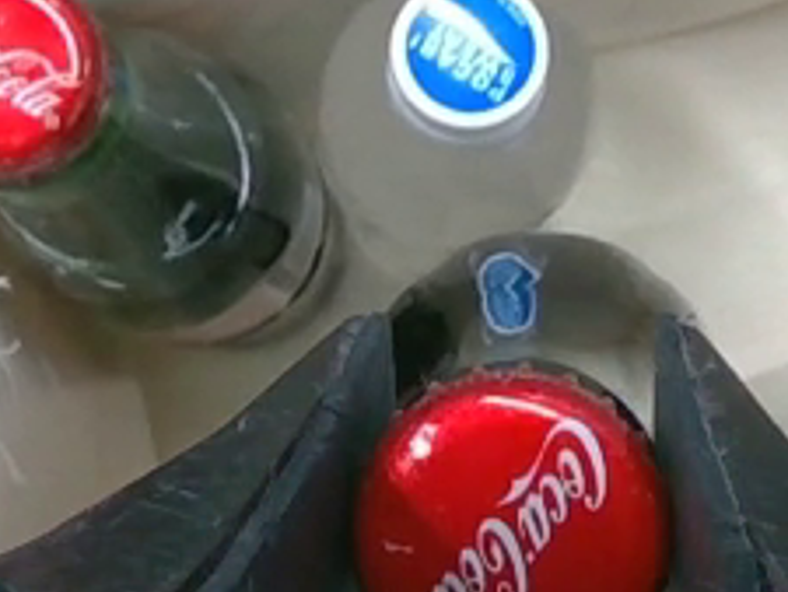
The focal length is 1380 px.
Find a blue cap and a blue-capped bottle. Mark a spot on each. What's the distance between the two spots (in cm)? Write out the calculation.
Blue cap: at (467, 47), depth ≈ 25.6 cm
Blue-capped bottle: at (453, 113), depth ≈ 25.4 cm
Difference in the image plane ≈ 1.3 cm
Depth difference = 25.6 - 25.4 = 0.2 cm
Straight-line distance = √(difference in the image plane² + depth difference²) = √(1.3² + 0.2²) = 1.3 cm
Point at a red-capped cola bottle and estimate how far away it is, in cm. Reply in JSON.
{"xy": [1, 43], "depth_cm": 17.1}
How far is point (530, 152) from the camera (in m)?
0.287
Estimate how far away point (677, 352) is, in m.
0.139
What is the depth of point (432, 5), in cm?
25.6
